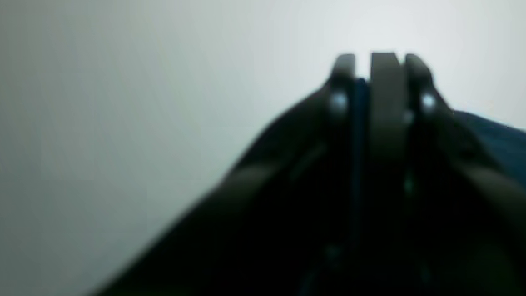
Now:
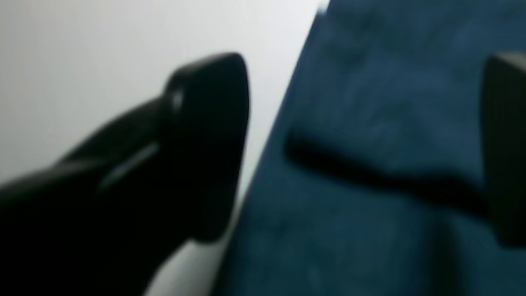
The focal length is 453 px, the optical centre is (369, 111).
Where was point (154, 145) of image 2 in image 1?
on the gripper
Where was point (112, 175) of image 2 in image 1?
on the gripper
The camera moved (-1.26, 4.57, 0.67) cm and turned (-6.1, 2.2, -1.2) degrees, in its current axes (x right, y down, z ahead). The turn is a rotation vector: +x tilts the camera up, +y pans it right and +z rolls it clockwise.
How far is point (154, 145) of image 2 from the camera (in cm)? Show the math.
Match in image 1: it moves with the camera, so can't triangulate
Depth by eye ~ 7.5 cm
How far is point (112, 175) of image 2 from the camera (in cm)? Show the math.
Match in image 1: it moves with the camera, so can't triangulate
Depth by eye ~ 6.7 cm
